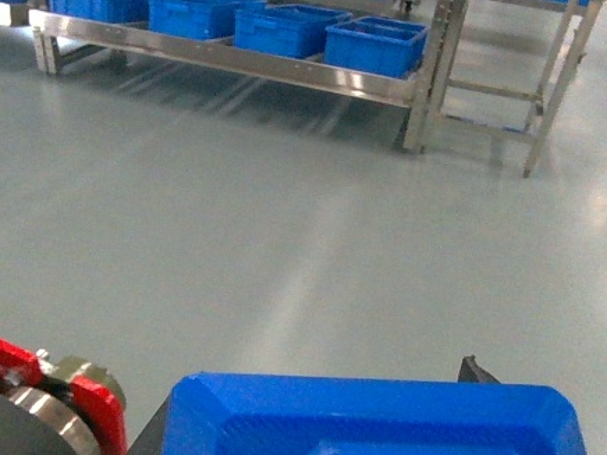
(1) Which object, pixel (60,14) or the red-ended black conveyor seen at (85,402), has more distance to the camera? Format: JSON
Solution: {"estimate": "pixel (60,14)"}
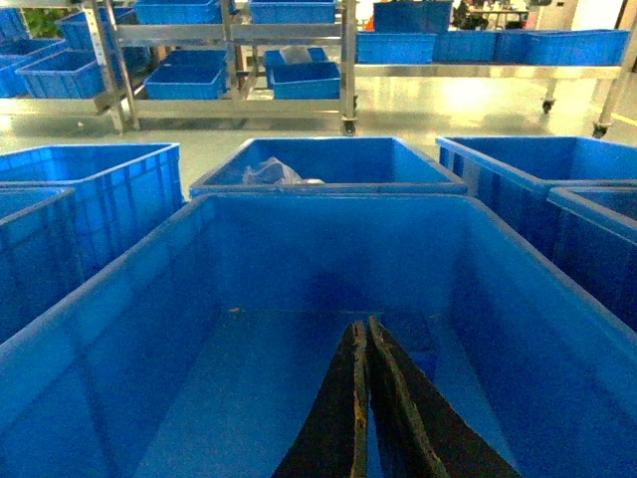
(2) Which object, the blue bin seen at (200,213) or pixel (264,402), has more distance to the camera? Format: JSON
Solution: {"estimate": "blue bin seen at (200,213)"}
